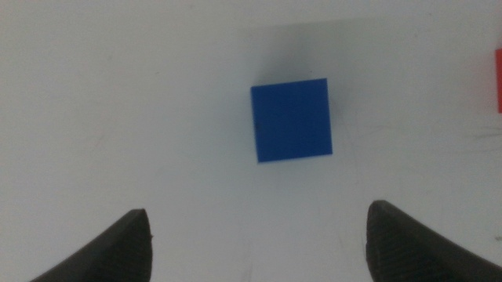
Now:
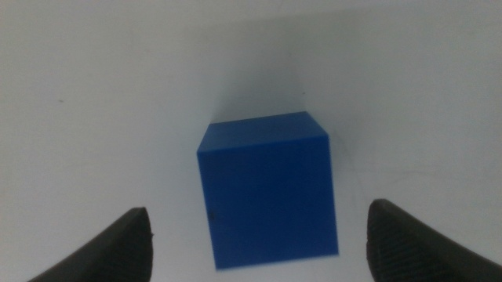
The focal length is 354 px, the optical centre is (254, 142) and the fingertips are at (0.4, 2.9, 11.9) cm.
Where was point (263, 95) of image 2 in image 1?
[285, 71]
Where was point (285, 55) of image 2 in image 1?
[300, 47]
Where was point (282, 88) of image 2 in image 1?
[297, 67]
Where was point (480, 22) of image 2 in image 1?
[421, 29]
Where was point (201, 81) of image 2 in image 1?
[246, 62]
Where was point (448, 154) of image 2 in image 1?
[406, 114]
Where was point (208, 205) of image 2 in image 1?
[255, 119]
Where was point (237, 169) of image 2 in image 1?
[273, 97]
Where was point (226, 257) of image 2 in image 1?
[265, 152]
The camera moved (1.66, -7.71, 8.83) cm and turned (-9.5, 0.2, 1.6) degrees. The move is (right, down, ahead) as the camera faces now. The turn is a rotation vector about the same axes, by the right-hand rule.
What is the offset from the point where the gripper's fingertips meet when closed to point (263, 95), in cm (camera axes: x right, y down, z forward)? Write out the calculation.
Match in image 1: (285, 71)
Lens distortion: small
Corrected for the turn = (285, 71) rotated by (9.5, -0.2, -1.6) degrees = (282, 6)
Parallax in y = 6 - 95 = -89 px
Pixels from centre = 6 - 142 = -136 px
Depth = (focal length · move down - pixels from centre · move ahead) / parallax = (354 · (-7.71) - (-136) · 8.83) / (-89) = (-2729.34 - (-1200.88)) / (-89) = -1528.46 / (-89) = 17.2 cm
Right of the camera = (x - centre x) · depth / focal length = (263 - 254) · 17.2 / 354 = 0.4 cm
Down from the camera = (y - centre y) · depth / focal length = (95 - 142) · 17.2 / 354 = -2.3 cm
Offset = (right, down, depth) - fingertips = (0.4, -2.3, 17.2) - (0.4, 2.9, 11.9) = (0.0, -5.2, 5.3) cm
Between the fingers? no
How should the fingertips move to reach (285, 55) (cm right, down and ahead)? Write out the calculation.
Match in image 1: (300, 47)
Lens distortion: small
Corrected for the turn = (300, 47) rotated by (9.5, -0.2, -1.6) degrees = (298, -21)
Parallax in y = -21 - 55 = -76 px
Pixels from centre = -21 - 142 = -163 px
Depth = (focal length · move down - pixels from centre · move ahead) / parallax = (354 · (-7.71) - (-163) · 8.83) / (-76) = (-2729.34 - (-1439.29)) / (-76) = -1290.05 / (-76) = 17.0 cm
Right of the camera = (x - centre x) · depth / focal length = (285 - 254) · 17.0 / 354 = 1.5 cm
Down from the camera = (y - centre y) · depth / focal length = (55 - 142) · 17.0 / 354 = -4.2 cm
Offset = (right, down, depth) - fingertips = (1.5, -4.2, 17.0) - (0.4, 2.9, 11.9) = (1.1, -7.1, 5.1) cm
Between the fingers? no
